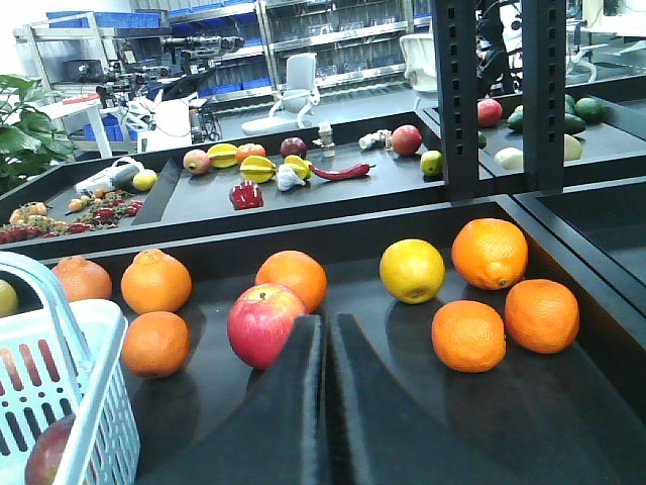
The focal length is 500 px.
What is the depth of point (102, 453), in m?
0.364
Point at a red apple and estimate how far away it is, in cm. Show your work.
Position in the image: (263, 313)
Endpoints: (239, 356), (284, 286)
Apparent size = √((284 − 239)² + (356 − 286)²) = 83 px
Actual size ≈ 9.3 cm
Depth = focal length × actual size / apparent size = 500 × 9.3 / 83 = 56.0 cm
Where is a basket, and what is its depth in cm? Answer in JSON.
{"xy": [73, 341], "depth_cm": 36.1}
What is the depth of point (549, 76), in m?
0.729
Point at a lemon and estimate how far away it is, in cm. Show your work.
Position in the image: (411, 265)
Endpoints: (380, 271), (445, 271)
Apparent size = 445 − 380 = 65 px
Actual size ≈ 8.5 cm
Depth = focal length × actual size / apparent size = 500 × 8.5 / 65 = 65.4 cm
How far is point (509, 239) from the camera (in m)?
0.633
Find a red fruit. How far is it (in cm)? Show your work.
Position in the image: (490, 110)
Endpoints: (490, 98), (490, 126)
Apparent size = 126 − 98 = 28 px
Actual size ≈ 8.1 cm
Depth = focal length × actual size / apparent size = 500 × 8.1 / 28 = 144.6 cm
